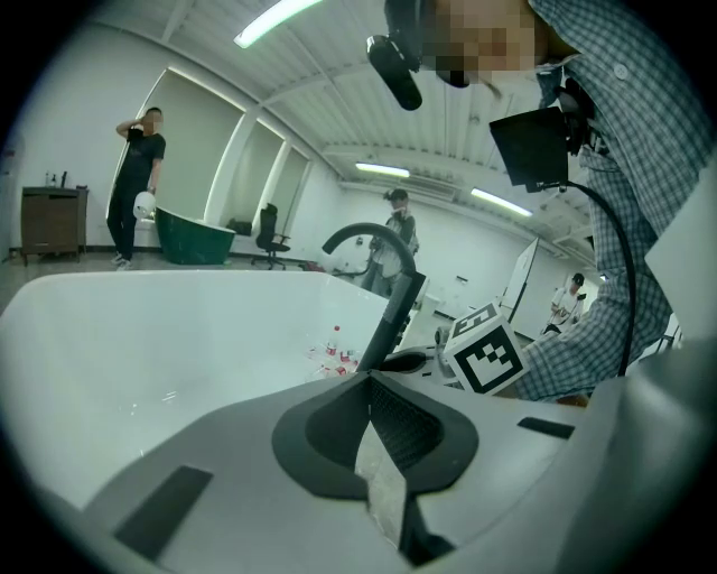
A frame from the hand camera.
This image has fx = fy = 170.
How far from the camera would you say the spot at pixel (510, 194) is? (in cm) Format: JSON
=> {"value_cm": 243}
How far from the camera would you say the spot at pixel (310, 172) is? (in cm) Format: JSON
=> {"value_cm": 367}
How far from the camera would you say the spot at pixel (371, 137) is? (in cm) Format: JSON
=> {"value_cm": 268}
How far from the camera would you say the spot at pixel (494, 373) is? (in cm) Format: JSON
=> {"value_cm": 13}
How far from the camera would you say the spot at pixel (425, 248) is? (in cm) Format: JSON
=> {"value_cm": 423}
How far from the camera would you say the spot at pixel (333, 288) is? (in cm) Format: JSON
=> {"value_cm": 128}
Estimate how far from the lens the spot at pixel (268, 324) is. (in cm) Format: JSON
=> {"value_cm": 88}
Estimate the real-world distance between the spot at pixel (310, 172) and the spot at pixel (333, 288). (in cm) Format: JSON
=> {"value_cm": 390}
